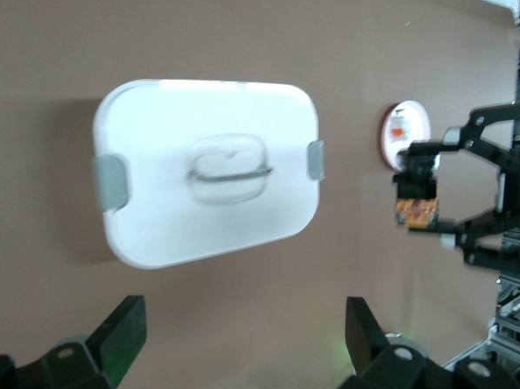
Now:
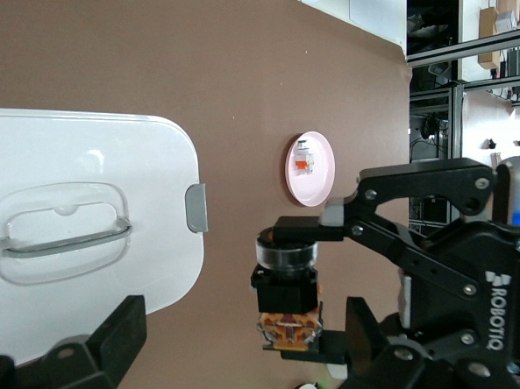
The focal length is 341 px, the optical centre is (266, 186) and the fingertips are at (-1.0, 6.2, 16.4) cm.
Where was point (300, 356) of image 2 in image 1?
[422, 231]
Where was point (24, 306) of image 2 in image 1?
[204, 219]
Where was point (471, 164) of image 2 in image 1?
out of view
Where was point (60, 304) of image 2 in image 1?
[224, 221]
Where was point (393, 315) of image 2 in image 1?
[490, 211]
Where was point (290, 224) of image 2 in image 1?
[421, 142]
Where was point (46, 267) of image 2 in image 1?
[218, 193]
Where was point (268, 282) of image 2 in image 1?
[405, 178]
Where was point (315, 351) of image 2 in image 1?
[432, 228]
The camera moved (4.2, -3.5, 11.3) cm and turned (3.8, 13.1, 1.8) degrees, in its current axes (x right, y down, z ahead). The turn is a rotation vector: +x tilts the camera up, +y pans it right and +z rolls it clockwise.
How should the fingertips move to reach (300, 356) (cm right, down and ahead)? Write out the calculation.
Same point in image 1: (422, 231)
Lens distortion: small
Corrected for the turn = (422, 231) rotated by (-3.8, -13.1, -1.8) degrees = (338, 247)
Disparity in y = 247 − 356 = -109 px
Pixels from centre = 247 − 186 = 61 px
Depth = (focal length × move down − pixels from centre × move ahead) ÷ disparity = (341 × (-3.5) − 61 × 11.3) ÷ (-109) = (-1193.5 − 689.3) ÷ (-109) = -1882.8 ÷ (-109) = 17.3 cm
Right of the camera = (x − centre x) × depth ÷ focal length = (300 − 266) × 17.3 ÷ 341 = 1.7 cm
Down from the camera = (y − centre y) × depth ÷ focal length = (356 − 186) × 17.3 ÷ 341 = 8.6 cm
From the fingertips = (right, down, depth) − fingertips = (1.7, 8.6, 17.3) − (-1.0, 6.2, 16.4) = (2.7, 2.4, 0.9) cm
Would closing now pinch that exact spot? no
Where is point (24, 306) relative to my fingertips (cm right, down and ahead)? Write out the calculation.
Same point in image 1: (204, 219)
Lens distortion: small
Corrected for the turn = (204, 219) rotated by (-3.8, -13.1, -1.8) degrees = (119, 249)
Disparity in x = 119 − 24 = 95 px
Pixels from centre = 119 − 266 = -147 px
Depth = (focal length × move right − pixels from centre × move ahead) ÷ disparity = (341 × 4.2 − (-147) × 11.3) ÷ 95 = (1432.2 − (-1661.1)) ÷ 95 = 3093.3 ÷ 95 = 32.6 cm
Right of the camera ≈ -23.4 cm
Down from the camera ≈ 11.5 cm
From the fingertips = (right, down, depth) − fingertips = (-23.4, 11.5, 32.6) − (-1.0, 6.2, 16.4) = (-22.4, 5.3, 16.2) cm
Would closing now pinch that exact spot? no
